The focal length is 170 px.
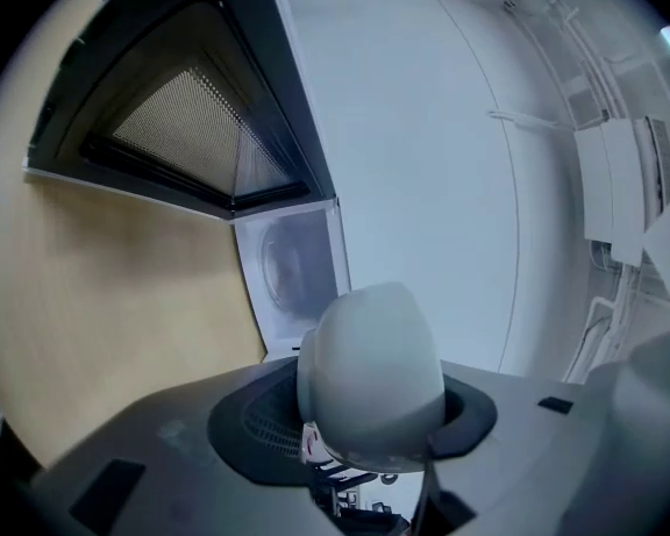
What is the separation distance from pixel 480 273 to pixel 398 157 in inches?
32.02

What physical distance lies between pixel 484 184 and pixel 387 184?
583mm

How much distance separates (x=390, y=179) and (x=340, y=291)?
2.274ft

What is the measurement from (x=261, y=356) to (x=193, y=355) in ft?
0.631

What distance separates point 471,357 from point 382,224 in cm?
115.2

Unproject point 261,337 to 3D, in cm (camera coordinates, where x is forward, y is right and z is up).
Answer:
(39.7, -18.1, -16.9)

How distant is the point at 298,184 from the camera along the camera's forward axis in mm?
248

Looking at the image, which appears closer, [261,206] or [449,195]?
[261,206]

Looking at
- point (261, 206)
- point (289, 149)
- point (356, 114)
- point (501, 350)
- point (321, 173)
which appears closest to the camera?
point (289, 149)

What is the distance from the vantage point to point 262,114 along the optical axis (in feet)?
0.339

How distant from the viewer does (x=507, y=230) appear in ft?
2.546

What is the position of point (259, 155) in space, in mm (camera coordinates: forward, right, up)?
(161, -81, 119)

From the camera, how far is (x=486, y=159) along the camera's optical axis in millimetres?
699

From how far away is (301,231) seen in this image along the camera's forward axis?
1.190ft

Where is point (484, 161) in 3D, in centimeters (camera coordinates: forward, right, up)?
(70.3, 83.6, 61.5)

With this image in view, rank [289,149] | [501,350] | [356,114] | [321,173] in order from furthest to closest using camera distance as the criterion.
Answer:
[501,350] → [356,114] → [321,173] → [289,149]

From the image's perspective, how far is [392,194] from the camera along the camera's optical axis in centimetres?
79.6

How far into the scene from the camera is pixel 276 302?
0.411 m

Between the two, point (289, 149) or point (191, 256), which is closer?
point (289, 149)

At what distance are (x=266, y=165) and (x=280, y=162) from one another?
20 millimetres

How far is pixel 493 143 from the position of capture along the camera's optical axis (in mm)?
666

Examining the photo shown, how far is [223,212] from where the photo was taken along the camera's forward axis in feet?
0.926
